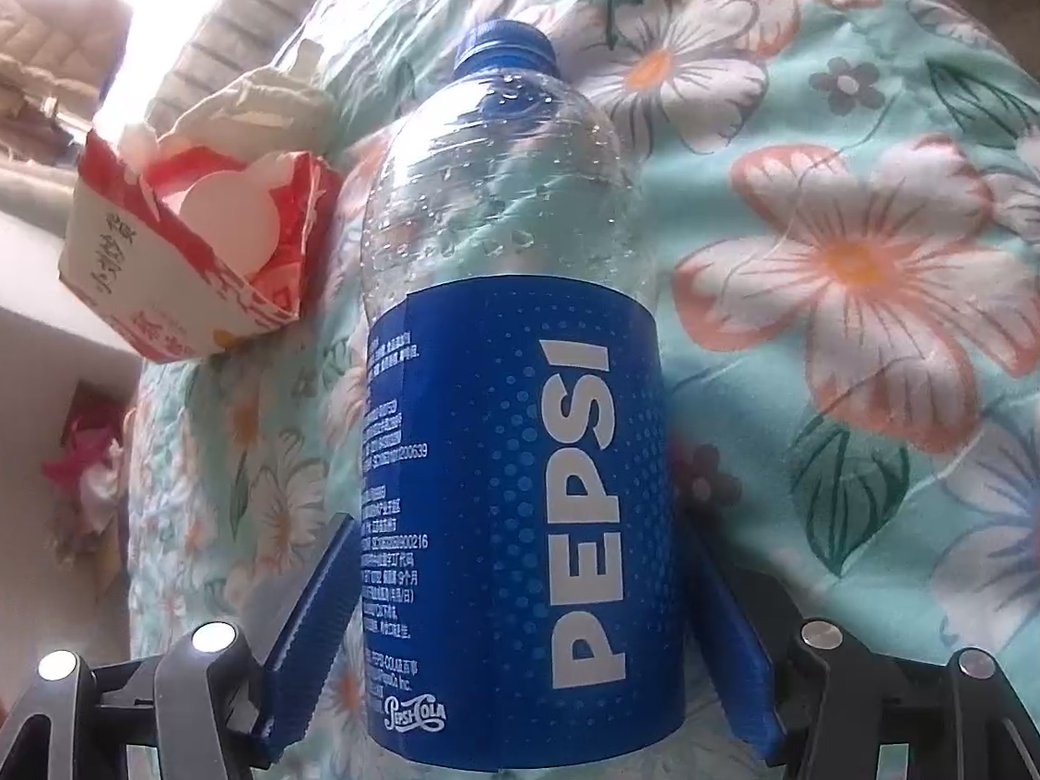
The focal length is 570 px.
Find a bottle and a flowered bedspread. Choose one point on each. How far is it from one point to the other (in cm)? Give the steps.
Bottle: at (528, 766), depth ~ 7.2 cm
Flowered bedspread: at (943, 404), depth ~ 8.4 cm
Difference in the image plane ~ 9.5 cm
Depth difference = 8.4 - 7.2 = 1.2 cm
Distance = sqrt(difference in the image plane**2 + depth difference**2) = sqrt(9.5**2 + 1.2**2) = 9.6 cm
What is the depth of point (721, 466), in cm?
11.1
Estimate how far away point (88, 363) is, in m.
1.08
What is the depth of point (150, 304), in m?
0.26
